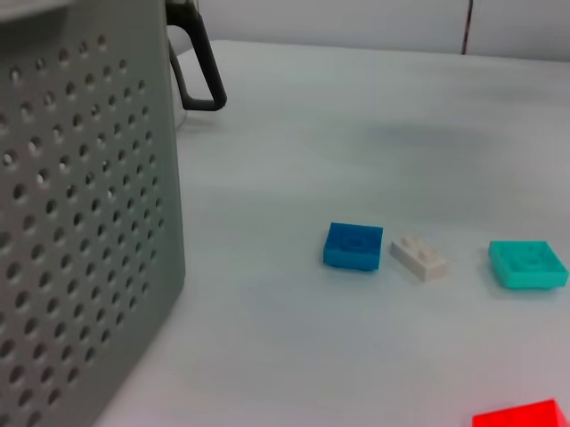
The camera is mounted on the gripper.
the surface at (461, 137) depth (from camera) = 47.3 centimetres
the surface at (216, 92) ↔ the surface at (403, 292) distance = 26.3 centimetres
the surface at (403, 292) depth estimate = 28.9 centimetres
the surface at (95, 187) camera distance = 18.7 centimetres
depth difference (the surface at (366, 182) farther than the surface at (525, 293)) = 11.2 centimetres
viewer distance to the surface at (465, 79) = 61.8 centimetres
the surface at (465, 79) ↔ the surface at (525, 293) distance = 39.2 centimetres
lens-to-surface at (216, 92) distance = 47.0 centimetres
